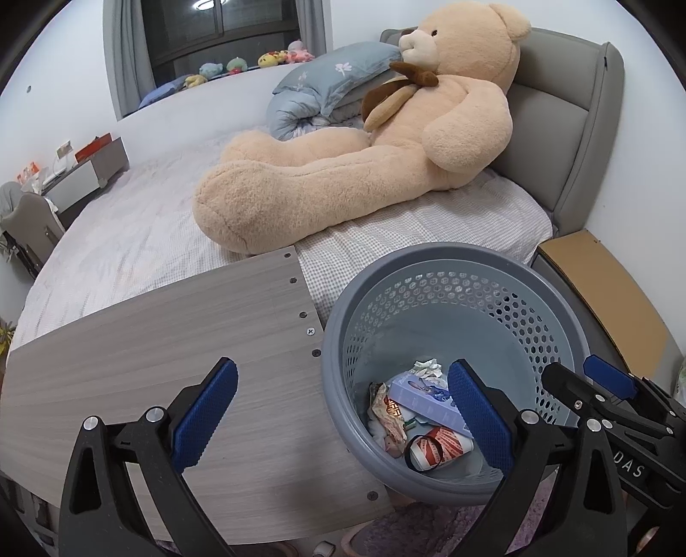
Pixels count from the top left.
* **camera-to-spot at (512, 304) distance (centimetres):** 27.7
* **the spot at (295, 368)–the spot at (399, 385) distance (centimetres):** 19.2
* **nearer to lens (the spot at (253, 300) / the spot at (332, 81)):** spot at (253, 300)
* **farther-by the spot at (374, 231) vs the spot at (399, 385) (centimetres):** 17.2
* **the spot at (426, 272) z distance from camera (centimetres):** 29.9
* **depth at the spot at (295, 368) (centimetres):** 22.3
